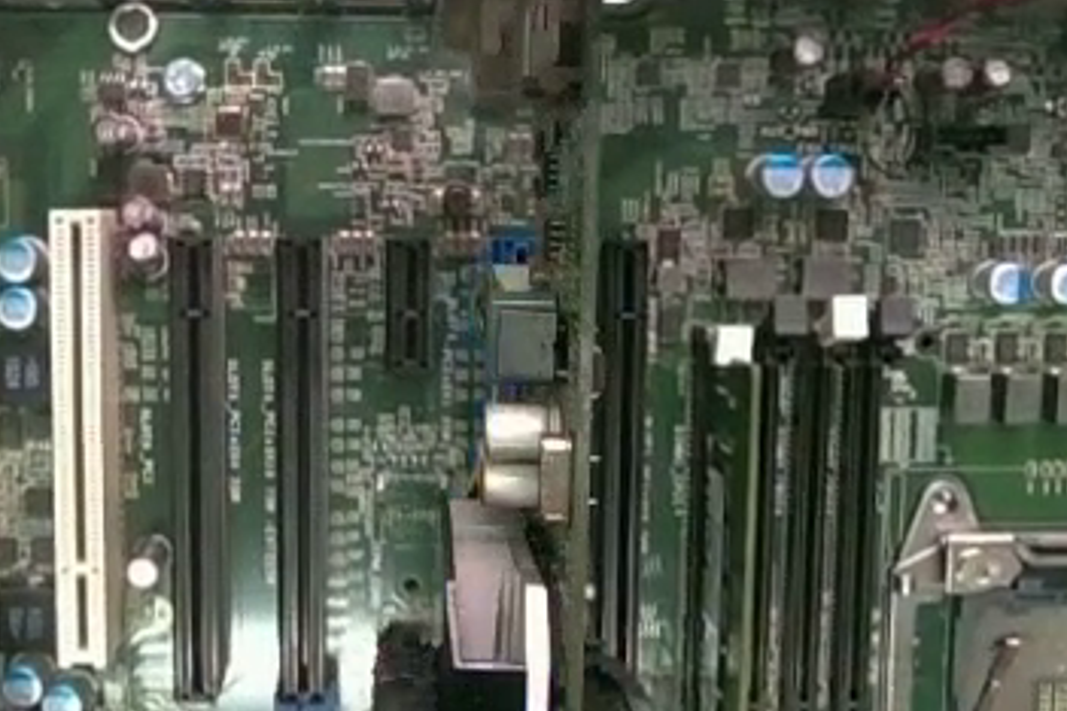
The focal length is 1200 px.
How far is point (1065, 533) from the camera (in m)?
0.239
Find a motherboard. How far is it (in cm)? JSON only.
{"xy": [858, 344], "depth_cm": 23.0}
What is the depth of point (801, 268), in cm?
23.3
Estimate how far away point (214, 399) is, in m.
0.233
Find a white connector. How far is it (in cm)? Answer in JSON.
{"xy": [89, 524], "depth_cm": 22.3}
